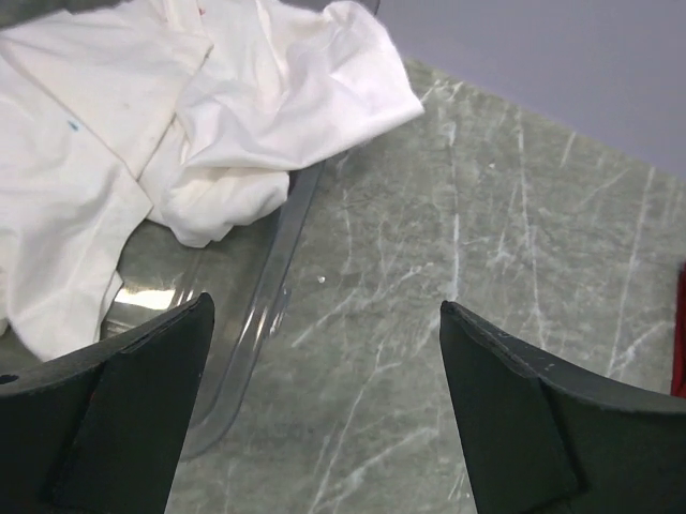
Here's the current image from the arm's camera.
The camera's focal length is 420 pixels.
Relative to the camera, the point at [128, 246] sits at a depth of 0.34 m.
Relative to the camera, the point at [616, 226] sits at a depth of 0.54 m.
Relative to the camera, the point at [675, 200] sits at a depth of 0.60 m.
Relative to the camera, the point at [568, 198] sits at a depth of 0.52 m.
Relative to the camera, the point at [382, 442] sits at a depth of 0.39 m.
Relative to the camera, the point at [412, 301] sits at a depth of 0.42 m.
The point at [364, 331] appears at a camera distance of 0.40 m.
